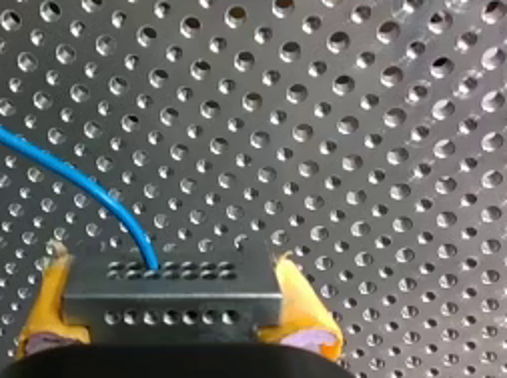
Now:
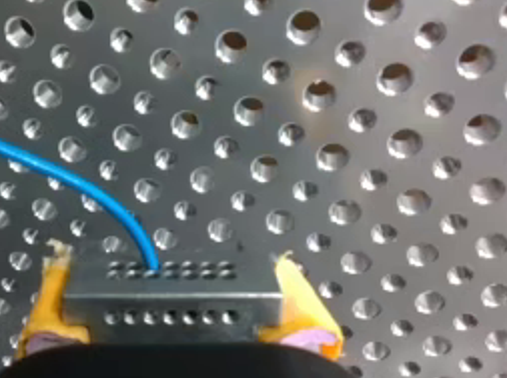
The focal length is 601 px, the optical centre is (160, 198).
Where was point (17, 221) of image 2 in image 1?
[1, 150]
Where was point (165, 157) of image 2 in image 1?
[105, 108]
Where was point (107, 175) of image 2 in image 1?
[65, 119]
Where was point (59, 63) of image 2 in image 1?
[35, 42]
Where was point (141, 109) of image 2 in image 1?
[89, 75]
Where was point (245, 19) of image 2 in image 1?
[155, 21]
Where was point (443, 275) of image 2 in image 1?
[281, 190]
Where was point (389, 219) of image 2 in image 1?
[246, 152]
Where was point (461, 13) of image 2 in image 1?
[280, 25]
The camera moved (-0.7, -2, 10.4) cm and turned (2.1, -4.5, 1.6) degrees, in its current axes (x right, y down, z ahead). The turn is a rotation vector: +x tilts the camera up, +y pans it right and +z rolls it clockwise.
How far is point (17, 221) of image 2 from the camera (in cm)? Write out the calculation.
In image 1: (1, 150)
Lens distortion: small
Without the rotation = (1, 150) rotated by (-2.1, 4.5, -1.6) degrees = (50, 176)
Parallax in y = 176 - 221 = -45 px
Pixels from centre = 176 - 198 = -22 px
Depth = (focal length * move down - pixels from centre * move ahead) / parallax = (601 * (-2) - (-22) * 10.4) / (-45) = (-1202 - (-228.8)) / (-45) = -973.2 / (-45) = 21.6 cm
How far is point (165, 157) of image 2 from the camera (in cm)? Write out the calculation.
In image 1: (105, 108)
Lens distortion: small
Without the rotation = (105, 108) rotated by (-2.1, 4.5, -1.6) degrees = (150, 132)
Parallax in y = 132 - 157 = -25 px
Pixels from centre = 132 - 198 = -66 px
Depth = (focal length * move down - pixels from centre * move ahead) / parallax = (601 * (-2) - (-66) * 10.4) / (-25) = (-1202 - (-686.4)) / (-25) = -515.6 / (-25) = 20.6 cm
